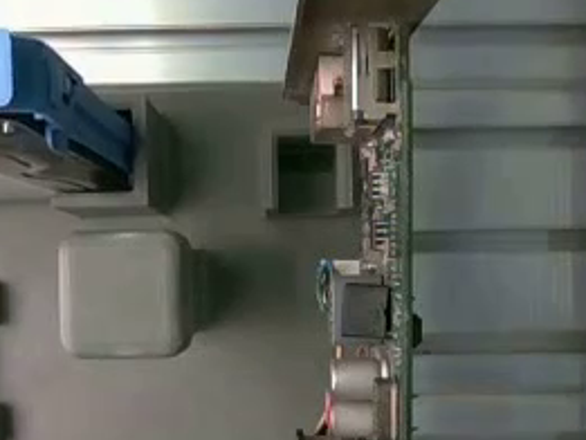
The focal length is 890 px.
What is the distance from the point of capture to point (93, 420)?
1.103 feet

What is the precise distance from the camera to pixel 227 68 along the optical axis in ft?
1.150

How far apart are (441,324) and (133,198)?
0.128m

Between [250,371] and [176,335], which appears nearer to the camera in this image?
[176,335]

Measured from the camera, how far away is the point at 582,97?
346 mm

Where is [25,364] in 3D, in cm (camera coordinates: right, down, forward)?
(-10.3, 5.6, 33.7)

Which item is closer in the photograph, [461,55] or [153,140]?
[153,140]

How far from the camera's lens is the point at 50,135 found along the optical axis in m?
0.214

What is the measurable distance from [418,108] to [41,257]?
0.156m

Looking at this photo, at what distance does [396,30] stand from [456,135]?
8.12 inches

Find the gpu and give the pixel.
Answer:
(389, 194)

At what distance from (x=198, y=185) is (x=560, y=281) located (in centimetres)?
14.5

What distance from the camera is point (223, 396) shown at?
13.28 inches

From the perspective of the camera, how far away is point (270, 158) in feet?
0.990

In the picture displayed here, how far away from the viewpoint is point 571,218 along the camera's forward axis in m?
0.344

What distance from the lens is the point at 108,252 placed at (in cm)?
19.9

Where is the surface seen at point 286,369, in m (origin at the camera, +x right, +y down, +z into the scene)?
(-0.003, 0.058, 0.338)

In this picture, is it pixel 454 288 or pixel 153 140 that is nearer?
pixel 153 140
